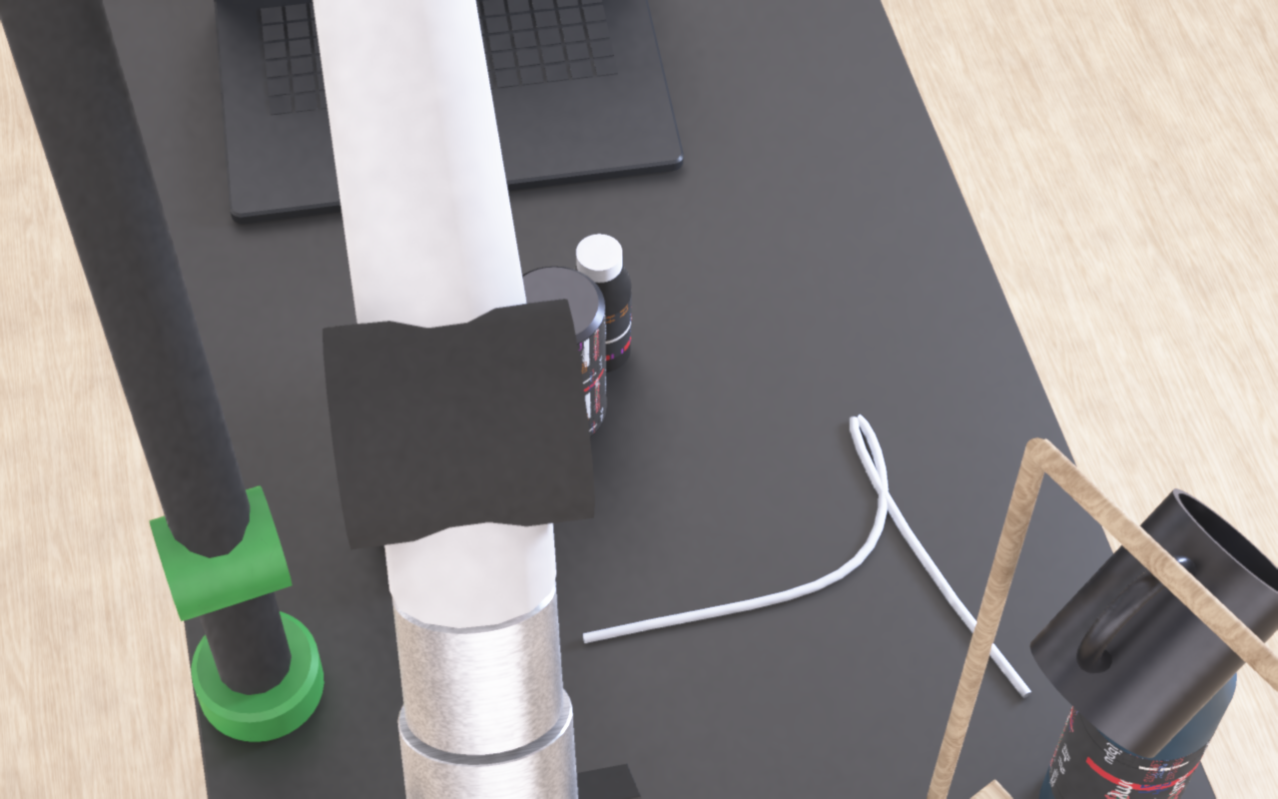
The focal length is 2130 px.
**Question:** From the camera, how far is the point at (612, 72)?
(a) 97 cm
(b) 162 cm
(c) 35 cm
(d) 58 cm
**Answer:** (b) 162 cm

**Question:** From the camera, how far is the point at (86, 297)?
(a) 516 cm
(b) 268 cm
(c) 992 cm
**Answer:** (b) 268 cm

**Question:** From the camera, how far is the mug at (1151, 634)?
(a) 89 cm
(b) 135 cm
**Answer:** (a) 89 cm

**Question:** From the camera, how far is the point at (49, 360)?
(a) 529 cm
(b) 130 cm
(c) 262 cm
**Answer:** (c) 262 cm

**Question:** From the camera, how far is the point at (1106, 590)?
(a) 91 cm
(b) 43 cm
(c) 63 cm
**Answer:** (a) 91 cm

**Question:** From the camera, how far is the point at (298, 666)?
(a) 131 cm
(b) 273 cm
(c) 63 cm
**Answer:** (a) 131 cm

**Question:** What's the z-distance of the point at (531, 166) from the camera?
(a) 315 cm
(b) 78 cm
(c) 157 cm
**Answer:** (c) 157 cm

